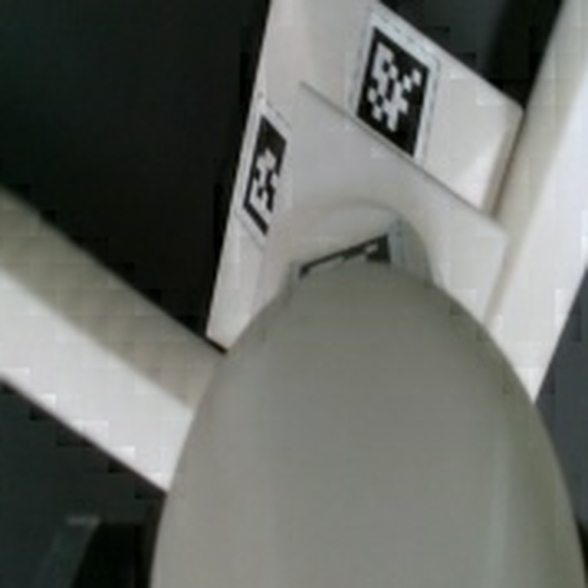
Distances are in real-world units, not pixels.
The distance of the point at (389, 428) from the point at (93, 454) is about 180 mm.
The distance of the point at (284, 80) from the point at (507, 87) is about 78 mm.
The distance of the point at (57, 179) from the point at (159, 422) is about 66 mm.
